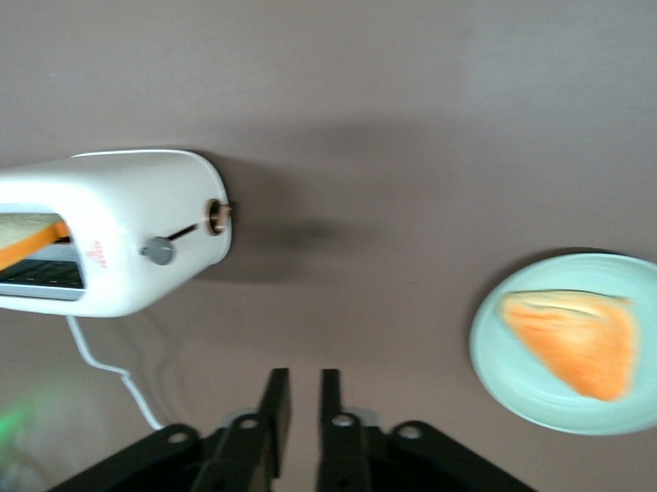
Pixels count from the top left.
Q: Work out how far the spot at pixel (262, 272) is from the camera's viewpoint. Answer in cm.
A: 47.2 cm.
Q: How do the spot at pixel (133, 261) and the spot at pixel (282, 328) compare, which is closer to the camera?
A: The spot at pixel (133, 261).
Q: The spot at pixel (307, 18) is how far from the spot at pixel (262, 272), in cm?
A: 27.2 cm.
